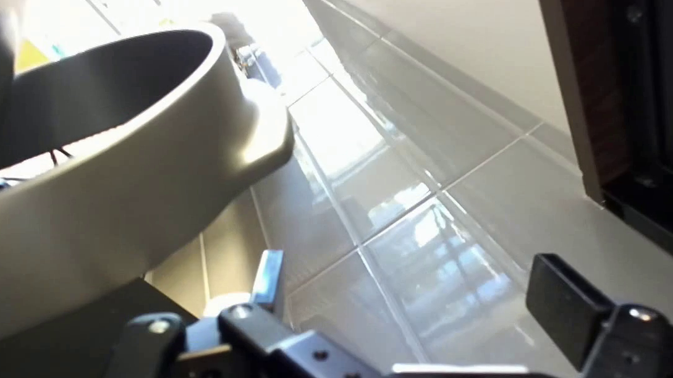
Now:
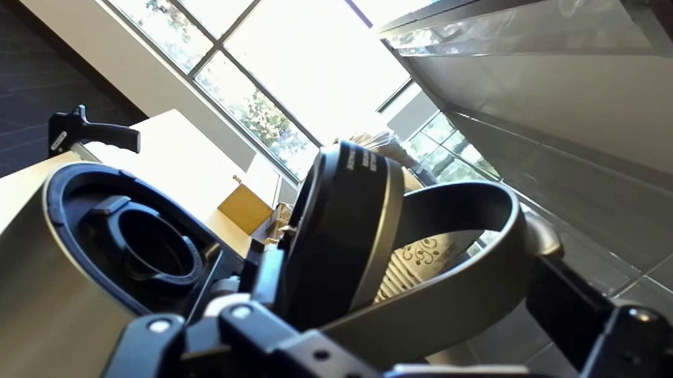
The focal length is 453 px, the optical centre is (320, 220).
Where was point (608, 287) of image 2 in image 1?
[411, 199]
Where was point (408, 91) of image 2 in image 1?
out of view
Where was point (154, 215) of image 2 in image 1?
out of view
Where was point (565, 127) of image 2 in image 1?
[405, 20]
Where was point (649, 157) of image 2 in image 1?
[474, 64]
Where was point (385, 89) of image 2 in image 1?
out of view
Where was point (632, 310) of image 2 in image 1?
on the gripper
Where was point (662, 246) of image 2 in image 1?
[466, 161]
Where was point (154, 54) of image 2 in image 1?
out of view
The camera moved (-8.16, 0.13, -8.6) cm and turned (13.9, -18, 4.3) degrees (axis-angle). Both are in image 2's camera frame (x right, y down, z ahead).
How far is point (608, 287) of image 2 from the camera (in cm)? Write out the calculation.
In image 1: (411, 199)
Lens distortion: small
Without the rotation = (411, 199) rotated by (-13.9, 18, -4.3) degrees = (581, 302)
Disparity in x = 581 - 608 = -27 px
Pixels from centre = 581 - 320 = 261 px
Depth = (focal length * move right - pixels from centre * move ahead) / disparity = (453 * (-8.16) - 261 * (-8.6)) / (-27) = (-3696.48 - (-2244.6)) / (-27) = -1451.88 / (-27) = 53.8 cm
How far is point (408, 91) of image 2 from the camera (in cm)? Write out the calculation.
In image 1: out of view, so can't triangulate
Depth by eye: about 395.5 cm
